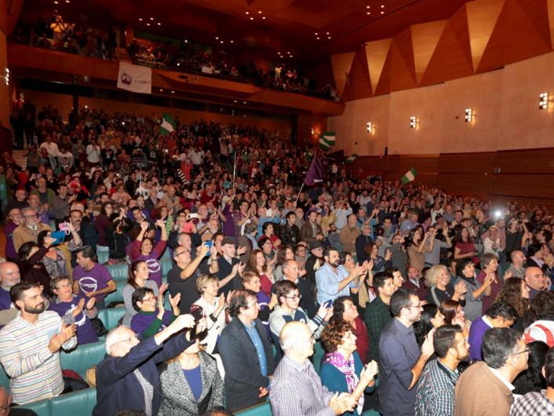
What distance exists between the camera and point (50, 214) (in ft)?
28.1

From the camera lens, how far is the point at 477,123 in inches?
615

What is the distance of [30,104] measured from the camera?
16.1m

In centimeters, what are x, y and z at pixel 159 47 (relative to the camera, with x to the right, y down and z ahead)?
(-640, -873, 2235)

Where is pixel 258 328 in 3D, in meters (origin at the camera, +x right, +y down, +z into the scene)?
(-0.16, 1.04, 3.40)

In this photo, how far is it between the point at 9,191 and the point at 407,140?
1604 cm

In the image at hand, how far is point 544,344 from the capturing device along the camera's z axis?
8.85 ft

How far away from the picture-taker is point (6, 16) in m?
14.2

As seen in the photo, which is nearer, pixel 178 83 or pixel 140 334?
pixel 140 334

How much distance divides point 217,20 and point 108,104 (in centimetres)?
742

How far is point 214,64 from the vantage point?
22.3 m

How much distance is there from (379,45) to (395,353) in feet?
67.0

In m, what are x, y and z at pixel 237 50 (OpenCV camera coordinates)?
(-2.46, -9.94, 25.73)

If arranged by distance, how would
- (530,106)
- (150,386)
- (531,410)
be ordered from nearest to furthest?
1. (531,410)
2. (150,386)
3. (530,106)

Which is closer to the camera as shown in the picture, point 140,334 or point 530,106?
point 140,334

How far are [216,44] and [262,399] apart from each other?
24.6 m

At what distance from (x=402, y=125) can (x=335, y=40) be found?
6036 millimetres

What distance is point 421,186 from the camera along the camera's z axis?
16376 millimetres

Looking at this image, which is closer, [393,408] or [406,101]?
[393,408]

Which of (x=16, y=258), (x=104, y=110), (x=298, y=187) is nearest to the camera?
(x=16, y=258)

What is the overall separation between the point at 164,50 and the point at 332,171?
11.4m

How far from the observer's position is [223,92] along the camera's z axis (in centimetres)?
2124

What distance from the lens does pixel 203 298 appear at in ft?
11.6
